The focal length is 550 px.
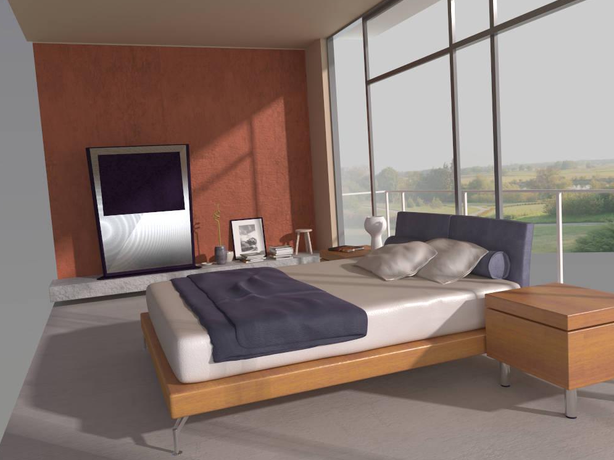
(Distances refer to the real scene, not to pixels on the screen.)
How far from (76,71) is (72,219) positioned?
1.83 metres

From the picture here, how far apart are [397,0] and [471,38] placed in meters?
1.39

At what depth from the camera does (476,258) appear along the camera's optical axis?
3740mm

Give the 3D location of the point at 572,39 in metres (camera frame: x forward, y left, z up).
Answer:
(21.24, -10.32, 7.43)

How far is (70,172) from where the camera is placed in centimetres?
680

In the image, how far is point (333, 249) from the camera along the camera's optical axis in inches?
221

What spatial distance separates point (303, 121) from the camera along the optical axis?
7.84 meters

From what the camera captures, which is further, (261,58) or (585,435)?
(261,58)

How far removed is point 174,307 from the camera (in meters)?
3.46

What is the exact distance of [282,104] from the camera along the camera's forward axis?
7.72 m

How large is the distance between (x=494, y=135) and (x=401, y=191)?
2888 mm

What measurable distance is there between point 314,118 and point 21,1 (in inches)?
150

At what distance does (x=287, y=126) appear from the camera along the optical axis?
776 centimetres

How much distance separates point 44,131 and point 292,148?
3199 millimetres

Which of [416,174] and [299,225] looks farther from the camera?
[416,174]

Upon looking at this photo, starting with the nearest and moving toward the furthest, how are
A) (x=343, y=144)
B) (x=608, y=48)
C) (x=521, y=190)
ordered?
(x=521, y=190)
(x=608, y=48)
(x=343, y=144)

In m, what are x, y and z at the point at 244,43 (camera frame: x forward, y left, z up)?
(7.27, 0.83, 2.48)

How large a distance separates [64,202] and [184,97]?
6.65 ft

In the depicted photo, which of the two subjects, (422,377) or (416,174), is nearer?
(422,377)

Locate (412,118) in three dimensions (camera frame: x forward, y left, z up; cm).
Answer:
(2350, -454, 479)

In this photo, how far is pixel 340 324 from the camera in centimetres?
302

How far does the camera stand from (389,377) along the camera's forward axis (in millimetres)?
3572

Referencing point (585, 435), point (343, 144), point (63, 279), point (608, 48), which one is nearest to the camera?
point (585, 435)
